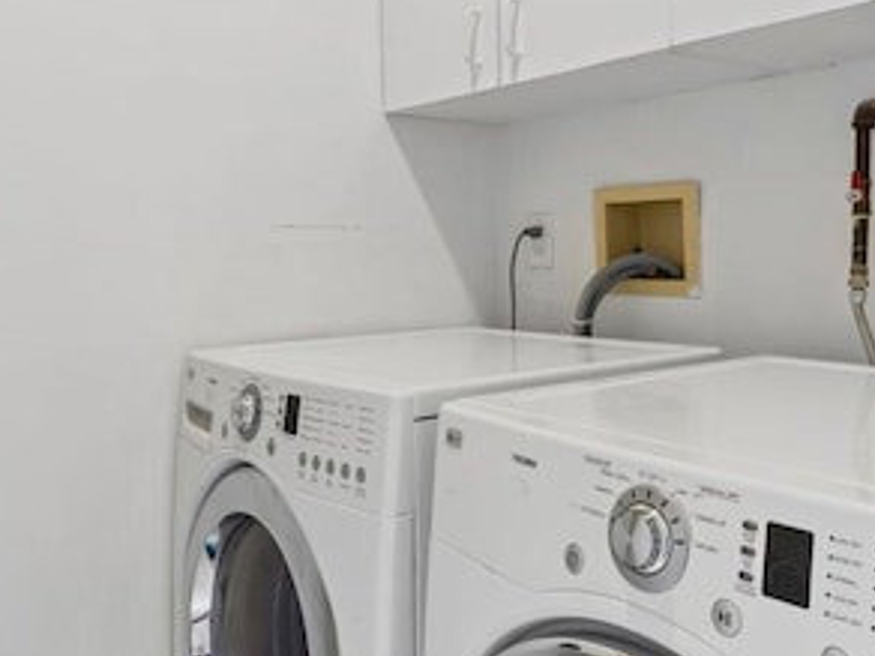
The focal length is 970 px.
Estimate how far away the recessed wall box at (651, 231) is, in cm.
172.8
